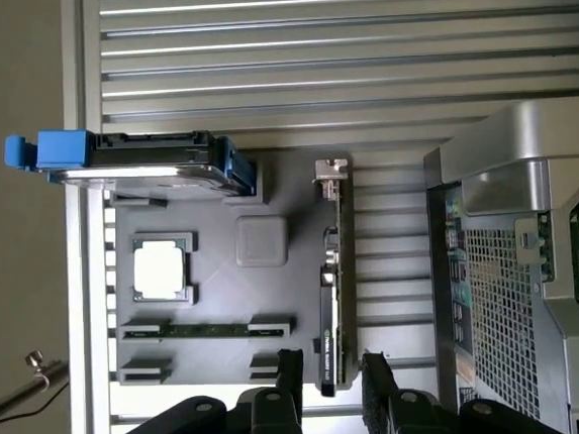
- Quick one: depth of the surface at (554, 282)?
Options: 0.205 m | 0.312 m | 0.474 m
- 0.205 m
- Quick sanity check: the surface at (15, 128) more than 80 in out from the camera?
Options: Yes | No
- No
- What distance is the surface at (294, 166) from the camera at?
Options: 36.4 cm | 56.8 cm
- 36.4 cm
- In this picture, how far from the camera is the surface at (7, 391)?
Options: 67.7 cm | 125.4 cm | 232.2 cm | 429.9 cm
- 125.4 cm
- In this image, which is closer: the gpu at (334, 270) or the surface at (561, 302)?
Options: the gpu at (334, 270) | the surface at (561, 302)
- the surface at (561, 302)
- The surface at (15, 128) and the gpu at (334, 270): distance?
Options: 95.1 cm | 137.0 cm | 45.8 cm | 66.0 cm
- 137.0 cm
